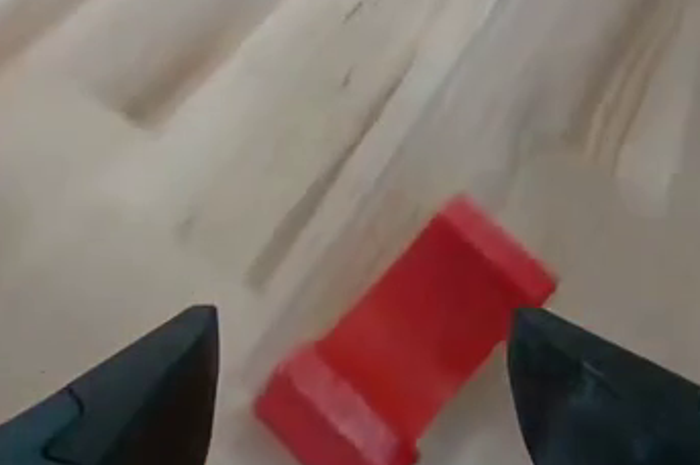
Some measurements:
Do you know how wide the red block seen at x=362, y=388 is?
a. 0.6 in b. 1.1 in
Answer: b
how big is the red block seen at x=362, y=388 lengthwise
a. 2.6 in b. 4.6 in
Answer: a
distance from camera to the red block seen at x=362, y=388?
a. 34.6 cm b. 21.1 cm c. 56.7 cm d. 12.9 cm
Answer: d
